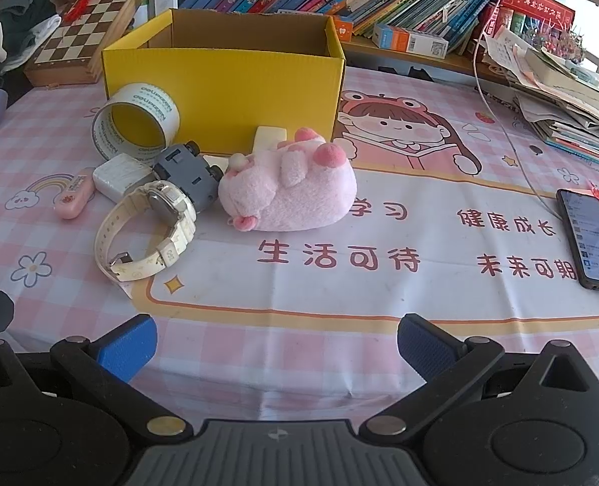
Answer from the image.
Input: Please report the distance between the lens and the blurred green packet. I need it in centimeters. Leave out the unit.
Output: Not in frame.
Input: Out of the spot at (577, 129) and the pink plush pig, which is closer in?
Output: pink plush pig
Input: Can the camera see the open yellow cardboard box right now?
Output: Yes.
Input: I'd like the distance from the camera to the spot at (146, 453). I need it in centimeters. Leave out the unit.
Output: 4.5
Input: Point to a phone.
Output: (591, 241)
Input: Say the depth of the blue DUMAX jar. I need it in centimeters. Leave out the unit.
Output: No blue DUMAX jar in this image.
